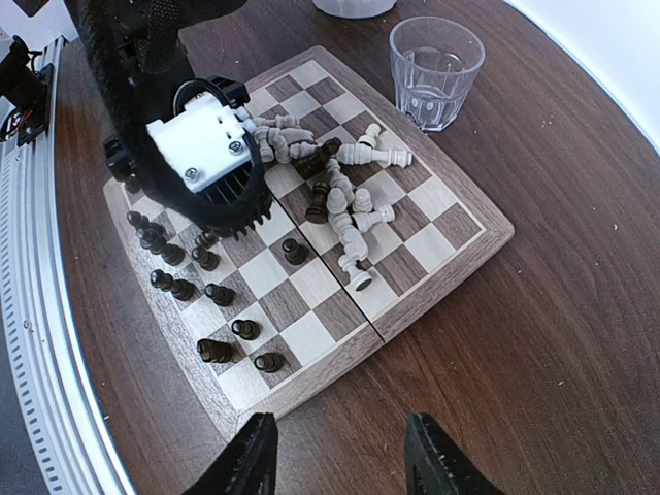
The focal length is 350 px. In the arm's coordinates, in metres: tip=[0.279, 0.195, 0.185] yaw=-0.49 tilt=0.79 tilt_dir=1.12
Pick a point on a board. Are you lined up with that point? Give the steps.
Board: pixel (324, 325)
Where the gripper would land if lowered straight down: (351, 396)
Error right in the image ≈ -0.018 m
Error up in the image ≈ 0.054 m
Image right, in the arm's axes = (cos(yaw), sin(yaw)) = (cos(-0.49), sin(-0.49)) = (0.882, -0.471)
Image up, in the arm's axes = (-sin(yaw), cos(yaw)) = (0.471, 0.882)
Move = error right × image right + error up × image up = -0.018 × (0.882, -0.471) + 0.054 × (0.471, 0.882) = (0.010, 0.056) m
Target = tip + move = (0.279, 0.195) + (0.010, 0.056) = (0.289, 0.251) m
Distance to move = √(0.010² + 0.056²) = 0.057 m
Lined up (within 0.02 m)? 0.057 ≥ 0.02, so no
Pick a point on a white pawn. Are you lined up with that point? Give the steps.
White pawn: pixel (361, 278)
Where the gripper would land if lowered straight down: (351, 396)
Error right in the image ≈ 0.011 m
Error up in the image ≈ 0.084 m
Image right, in the arm's axes = (cos(yaw), sin(yaw)) = (cos(-0.49), sin(-0.49)) = (0.882, -0.471)
Image up, in the arm's axes = (-sin(yaw), cos(yaw)) = (0.471, 0.882)
Move = error right × image right + error up × image up = 0.011 × (0.882, -0.471) + 0.084 × (0.471, 0.882) = (0.049, 0.069) m
Target = tip + move = (0.279, 0.195) + (0.049, 0.069) = (0.328, 0.264) m
Distance to move = √(0.049² + 0.069²) = 0.085 m
Lined up (within 0.02 m)? 0.085 ≥ 0.02, so no
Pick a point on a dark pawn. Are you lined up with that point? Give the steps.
Dark pawn: pixel (213, 351)
Where the gripper would land if lowered straight down: (351, 396)
Error right in the image ≈ -0.091 m
Error up in the image ≈ 0.032 m
Image right, in the arm's axes = (cos(yaw), sin(yaw)) = (cos(-0.49), sin(-0.49)) = (0.882, -0.471)
Image up, in the arm's axes = (-sin(yaw), cos(yaw)) = (0.471, 0.882)
Move = error right × image right + error up × image up = -0.091 × (0.882, -0.471) + 0.032 × (0.471, 0.882) = (-0.065, 0.071) m
Target = tip + move = (0.279, 0.195) + (-0.065, 0.071) = (0.214, 0.266) m
Distance to move = √((-0.065)² + 0.071²) = 0.096 m
Lined up (within 0.02 m)? 0.096 ≥ 0.02, so no
